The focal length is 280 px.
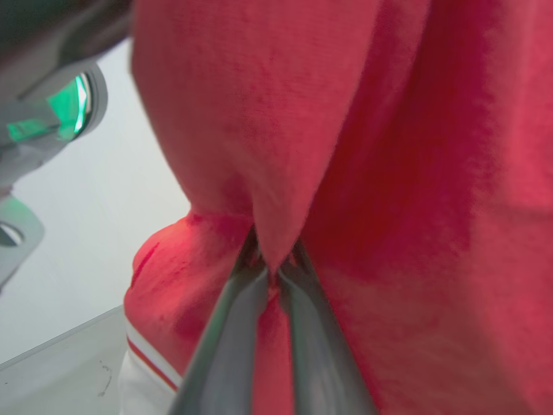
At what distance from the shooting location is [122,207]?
26.47 inches

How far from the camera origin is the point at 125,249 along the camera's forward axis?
69.9 centimetres

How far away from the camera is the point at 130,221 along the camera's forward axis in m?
0.695

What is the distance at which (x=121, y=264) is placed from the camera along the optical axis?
2.309ft

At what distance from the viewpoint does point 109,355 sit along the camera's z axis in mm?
648

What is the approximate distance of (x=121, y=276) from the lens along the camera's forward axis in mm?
712
